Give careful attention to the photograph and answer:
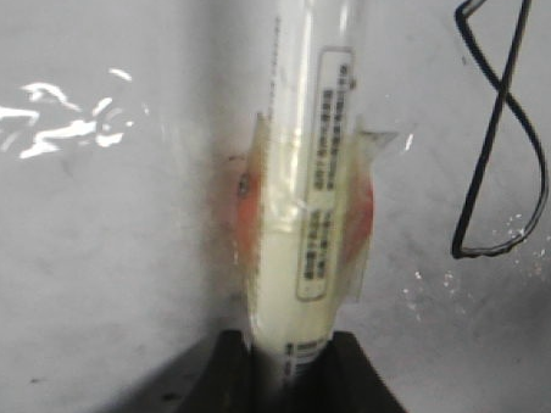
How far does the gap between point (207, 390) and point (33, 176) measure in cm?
4.3

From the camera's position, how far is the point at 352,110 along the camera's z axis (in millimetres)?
95

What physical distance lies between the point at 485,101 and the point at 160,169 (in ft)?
0.339

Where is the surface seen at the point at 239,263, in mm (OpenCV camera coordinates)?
(-7, 11, 118)

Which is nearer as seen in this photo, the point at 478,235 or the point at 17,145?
the point at 17,145

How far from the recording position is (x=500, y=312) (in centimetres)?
19.6

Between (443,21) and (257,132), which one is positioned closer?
(257,132)

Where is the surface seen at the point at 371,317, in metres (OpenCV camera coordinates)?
(0.025, 0.029, 0.158)

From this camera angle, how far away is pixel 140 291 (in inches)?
4.33

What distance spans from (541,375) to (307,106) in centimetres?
17.9

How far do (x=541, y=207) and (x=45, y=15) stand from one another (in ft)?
0.539

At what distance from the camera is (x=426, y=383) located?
0.177m

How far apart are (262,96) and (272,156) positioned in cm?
2.7

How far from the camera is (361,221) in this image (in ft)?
0.396

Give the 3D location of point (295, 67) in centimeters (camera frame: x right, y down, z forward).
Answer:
(0.3, -2.1, 8.9)

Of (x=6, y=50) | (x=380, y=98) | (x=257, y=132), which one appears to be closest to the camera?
(x=6, y=50)

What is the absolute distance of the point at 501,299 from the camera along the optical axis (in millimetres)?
195

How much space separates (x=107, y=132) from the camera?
10.1cm

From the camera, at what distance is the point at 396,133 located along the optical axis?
150mm

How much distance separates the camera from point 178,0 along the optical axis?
0.105 m

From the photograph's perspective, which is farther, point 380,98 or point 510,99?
point 510,99

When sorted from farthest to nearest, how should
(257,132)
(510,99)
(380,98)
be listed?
(510,99) > (380,98) > (257,132)

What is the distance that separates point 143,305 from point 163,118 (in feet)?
0.112
